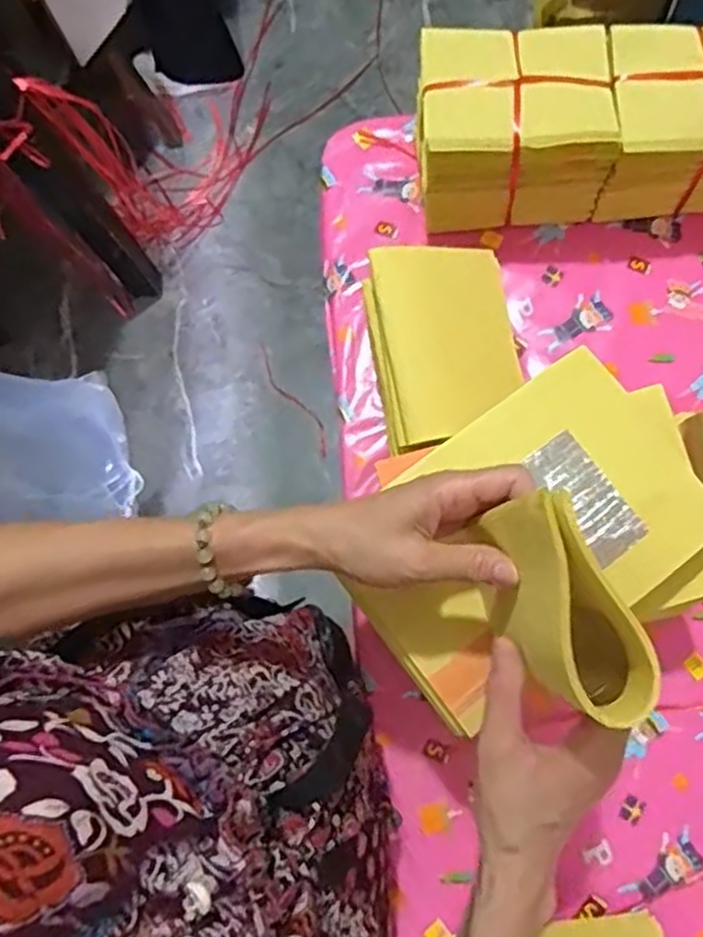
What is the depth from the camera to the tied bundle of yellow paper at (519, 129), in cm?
67.4
